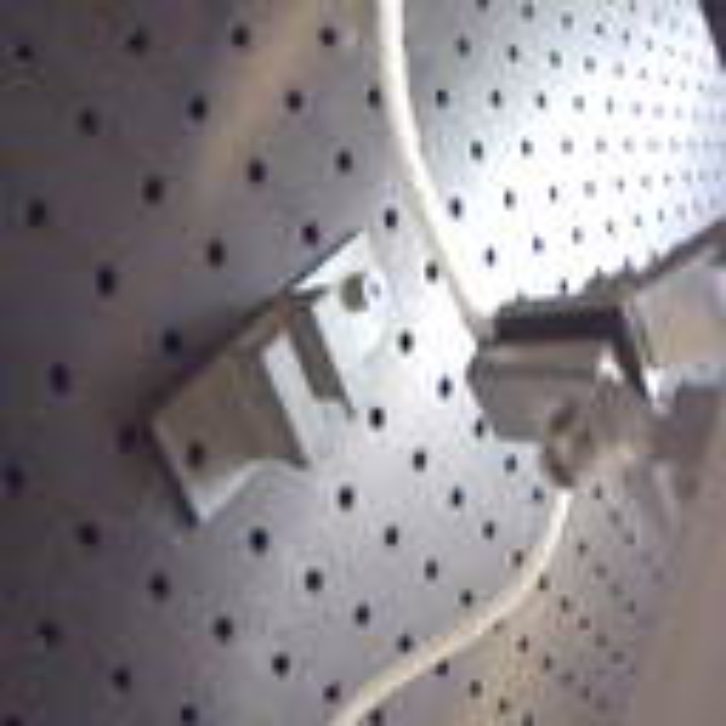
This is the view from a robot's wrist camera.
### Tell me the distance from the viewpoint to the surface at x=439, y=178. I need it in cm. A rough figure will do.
Roughly 23 centimetres.

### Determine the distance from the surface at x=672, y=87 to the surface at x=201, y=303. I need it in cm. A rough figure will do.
36 centimetres or so.

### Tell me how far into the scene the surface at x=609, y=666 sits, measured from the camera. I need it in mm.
324 millimetres or so.

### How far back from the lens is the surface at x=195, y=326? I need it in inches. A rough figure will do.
Its depth is about 7 inches.

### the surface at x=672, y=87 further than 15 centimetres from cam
yes

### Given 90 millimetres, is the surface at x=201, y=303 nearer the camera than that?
no

